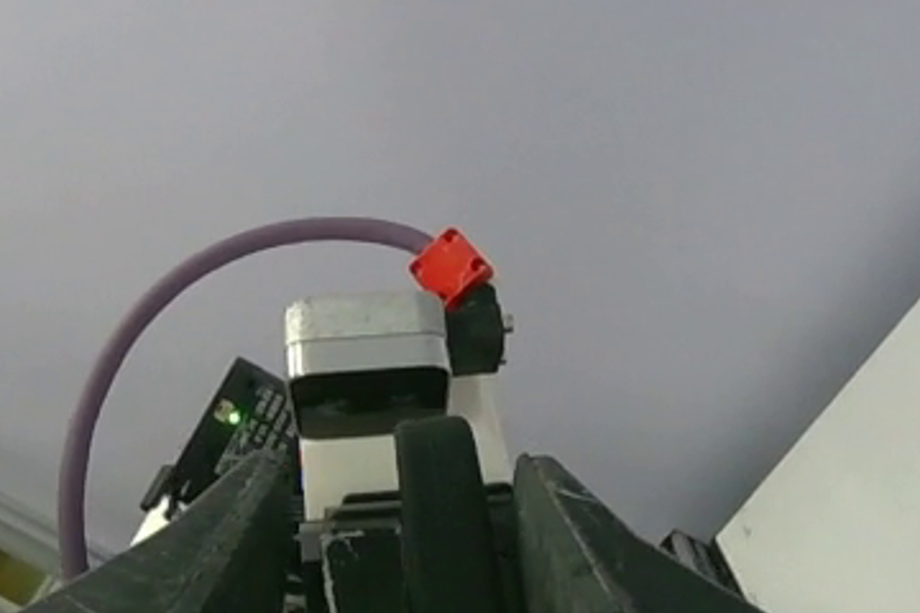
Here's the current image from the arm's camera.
[request] How far am I from the case at (456, 606), measured at the fingertips?
[reply] 3.0 cm
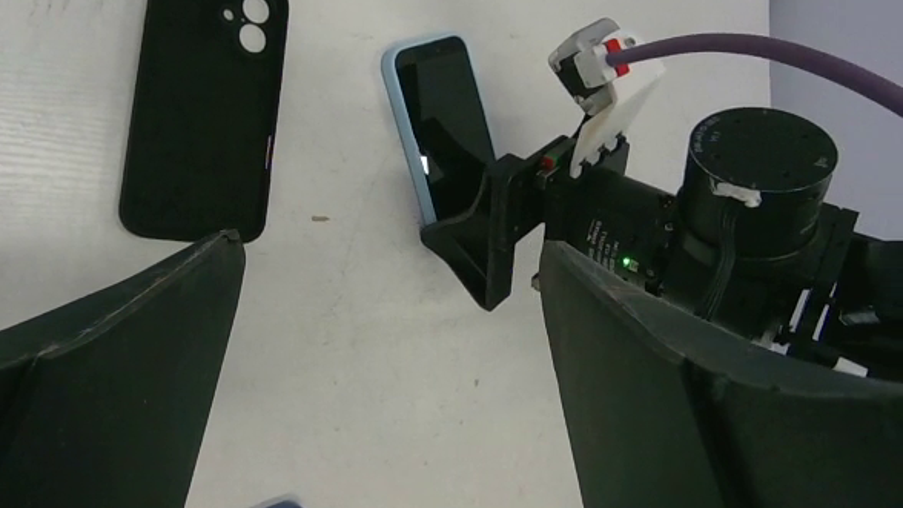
[request] How far am I from the cased phone at (439, 122), measured at the fingertips?
[reply] 28.1 cm
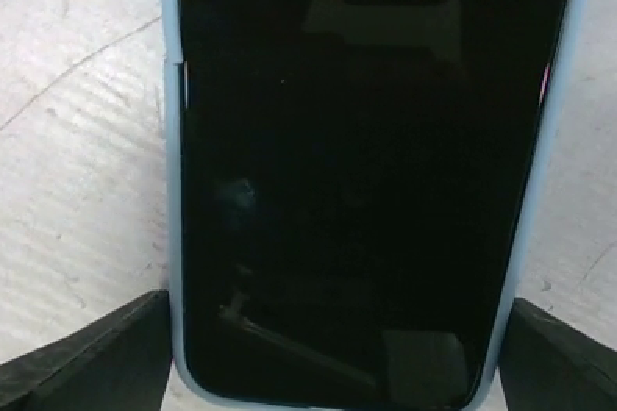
[request] How far am I from the light blue case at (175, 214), measured at the fingertips?
[reply] 4.5 cm
